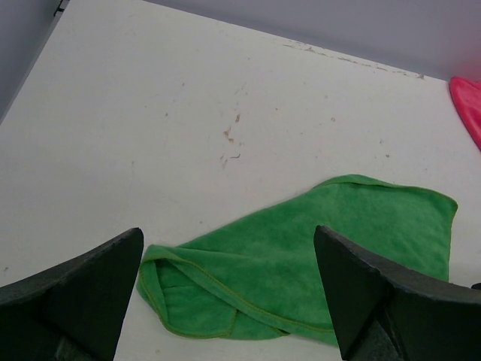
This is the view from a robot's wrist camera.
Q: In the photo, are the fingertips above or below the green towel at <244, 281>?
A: above
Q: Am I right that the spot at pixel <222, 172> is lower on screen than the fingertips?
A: no
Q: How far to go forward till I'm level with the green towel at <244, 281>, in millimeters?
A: 61 mm
